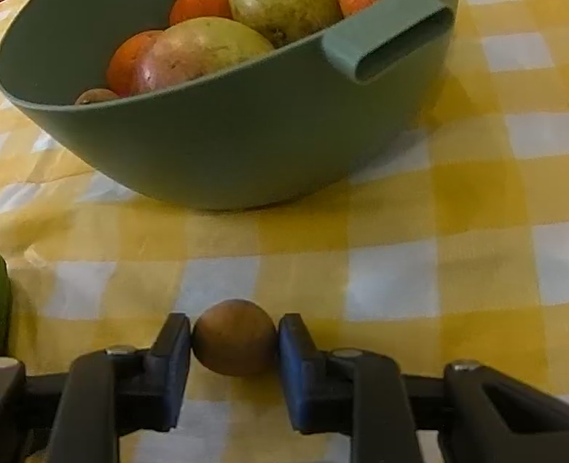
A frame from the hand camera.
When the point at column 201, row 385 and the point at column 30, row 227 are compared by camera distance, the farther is the point at column 30, row 227.
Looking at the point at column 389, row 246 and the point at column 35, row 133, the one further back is the point at column 35, row 133.
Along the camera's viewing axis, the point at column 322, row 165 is 7.1 inches out.
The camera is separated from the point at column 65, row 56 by 9.2 inches.
